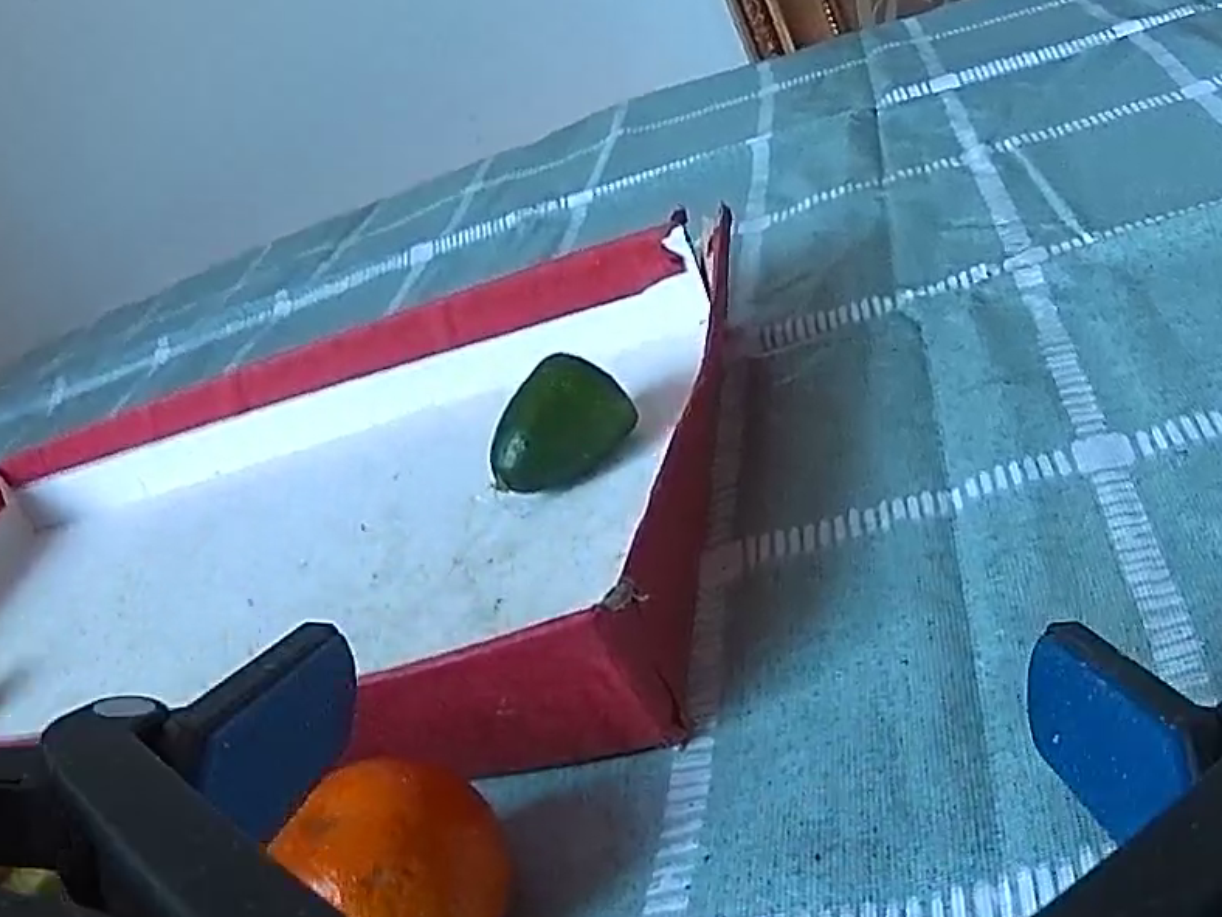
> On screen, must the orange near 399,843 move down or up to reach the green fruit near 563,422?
up
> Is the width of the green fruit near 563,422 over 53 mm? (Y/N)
N
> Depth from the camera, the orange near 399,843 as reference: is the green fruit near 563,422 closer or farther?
farther
